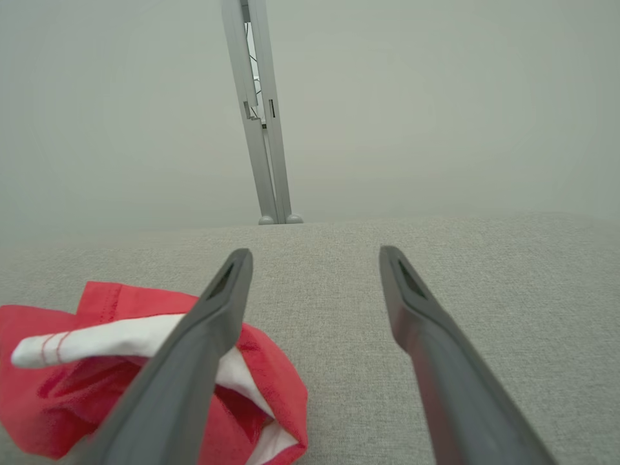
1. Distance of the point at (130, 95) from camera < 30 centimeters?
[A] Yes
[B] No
B
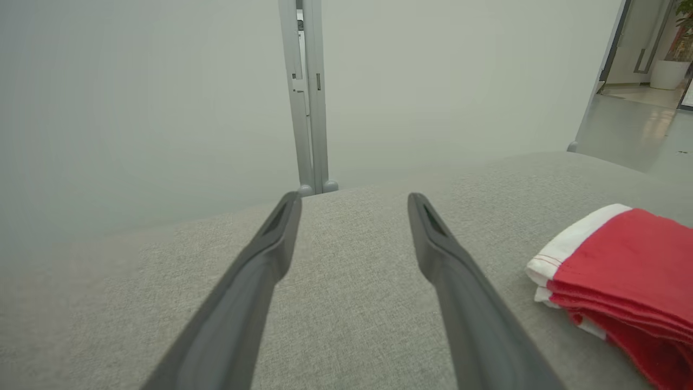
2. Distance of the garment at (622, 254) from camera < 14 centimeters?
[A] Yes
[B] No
B
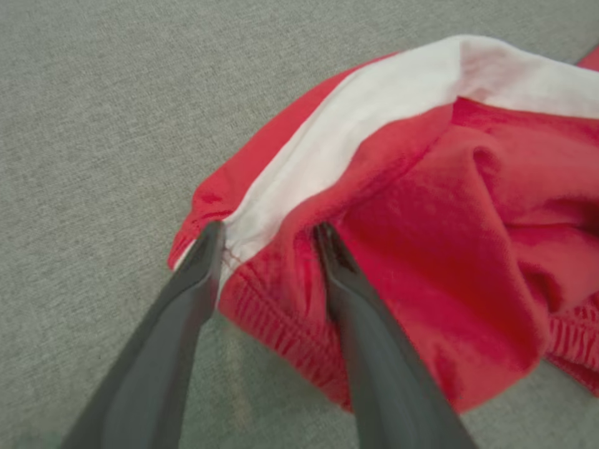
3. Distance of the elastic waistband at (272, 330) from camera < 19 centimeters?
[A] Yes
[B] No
A
